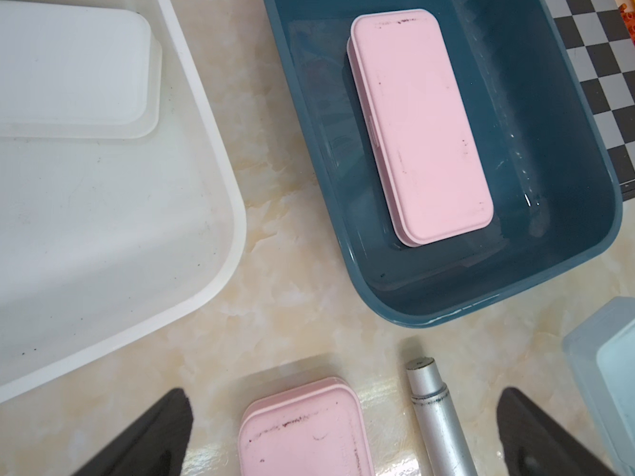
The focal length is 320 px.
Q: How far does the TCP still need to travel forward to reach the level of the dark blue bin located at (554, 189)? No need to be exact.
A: 231 mm
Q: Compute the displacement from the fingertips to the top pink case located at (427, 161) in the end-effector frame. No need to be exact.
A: Right: 69 mm, up: 12 mm, forward: 202 mm
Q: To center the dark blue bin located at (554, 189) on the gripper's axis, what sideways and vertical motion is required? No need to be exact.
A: Right: 204 mm, down: 22 mm
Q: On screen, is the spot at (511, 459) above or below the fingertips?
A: Below
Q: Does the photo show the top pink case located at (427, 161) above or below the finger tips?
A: Above
